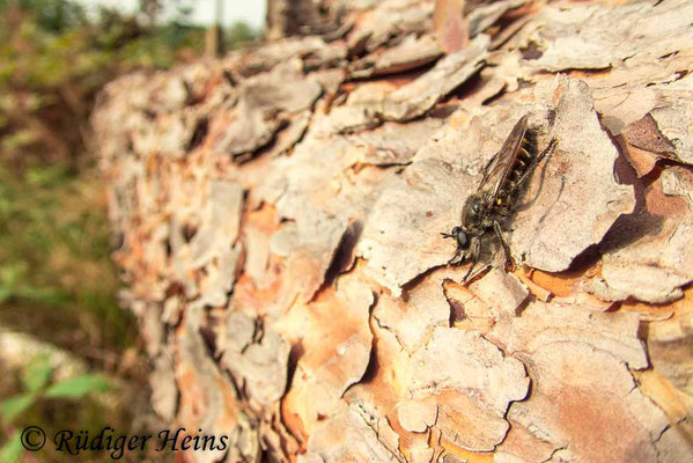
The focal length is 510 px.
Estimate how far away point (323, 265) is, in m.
0.077
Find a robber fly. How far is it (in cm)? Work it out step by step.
Position in the image: (496, 195)
Endpoints: (464, 279), (531, 129)
Size in pixels = √((531 − 464)² + (279 − 129)²) = 164 px
Real size ≈ 2.1 cm
Depth = focal length × real size ÷ size in pixels = 510 × 2.1 ÷ 164 = 6.5 cm
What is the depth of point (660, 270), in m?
0.054
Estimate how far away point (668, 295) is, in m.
0.053
